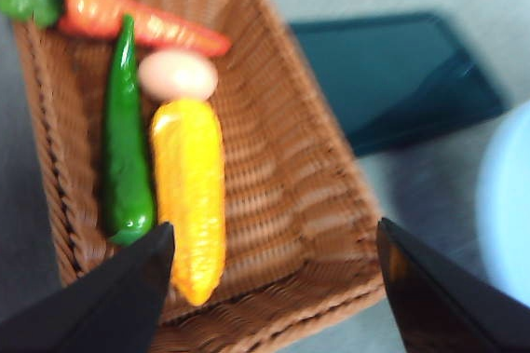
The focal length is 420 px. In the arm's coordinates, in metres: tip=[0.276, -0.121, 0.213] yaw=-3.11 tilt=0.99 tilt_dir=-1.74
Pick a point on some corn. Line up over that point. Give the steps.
Corn: at (191, 194)
Going straight down, the gripper lands at: (200, 329)
Offset right in the picture ≈ -0.016 m
Offset up in the picture ≈ 0.076 m
Picture right, in the arm's axes = (cos(yaw), sin(yaw)) = (cos(-3.11), sin(-3.11)) = (-1.000, -0.032)
Picture up, in the arm's axes = (-sin(yaw), cos(yaw)) = (0.032, -1.000)
Move = offset right × picture right + offset up × picture up = -0.016 × (-1.000, -0.032) + 0.076 × (0.032, -1.000) = (0.018, -0.075) m
Goal = tip + move = (0.276, -0.121) + (0.018, -0.075) = (0.294, -0.196) m
Distance to move = √(0.018² + (-0.075)²) = 0.077 m
Lined up already (within 0.02 m)? 0.077 ≥ 0.02, so no
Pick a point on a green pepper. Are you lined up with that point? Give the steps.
Green pepper: at (126, 158)
Going straight down, the gripper lands at: (200, 329)
Offset right in the picture ≈ -0.061 m
Offset up in the picture ≈ 0.101 m
Picture right, in the arm's axes = (cos(yaw), sin(yaw)) = (cos(-3.11), sin(-3.11)) = (-1.000, -0.032)
Picture up, in the arm's axes = (-sin(yaw), cos(yaw)) = (0.032, -1.000)
Move = offset right × picture right + offset up × picture up = -0.061 × (-1.000, -0.032) + 0.101 × (0.032, -1.000) = (0.064, -0.099) m
Goal = tip + move = (0.276, -0.121) + (0.064, -0.099) = (0.340, -0.220) m
Distance to move = √(0.064² + (-0.099)²) = 0.118 m
Lined up (within 0.02 m)? 0.118 ≥ 0.02, so no
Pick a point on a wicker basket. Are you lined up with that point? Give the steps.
Wicker basket: at (300, 214)
Going straight down, the gripper lands at: (200, 329)
Offset right in the picture ≈ 0.073 m
Offset up in the picture ≈ 0.089 m
Picture right, in the arm's axes = (cos(yaw), sin(yaw)) = (cos(-3.11), sin(-3.11)) = (-1.000, -0.032)
Picture up, in the arm's axes = (-sin(yaw), cos(yaw)) = (0.032, -1.000)
Move = offset right × picture right + offset up × picture up = 0.073 × (-1.000, -0.032) + 0.089 × (0.032, -1.000) = (-0.070, -0.091) m
Goal = tip + move = (0.276, -0.121) + (-0.070, -0.091) = (0.206, -0.212) m
Distance to move = √((-0.070)² + (-0.091)²) = 0.115 m
Lined up (within 0.02 m)? 0.115 ≥ 0.02, so no
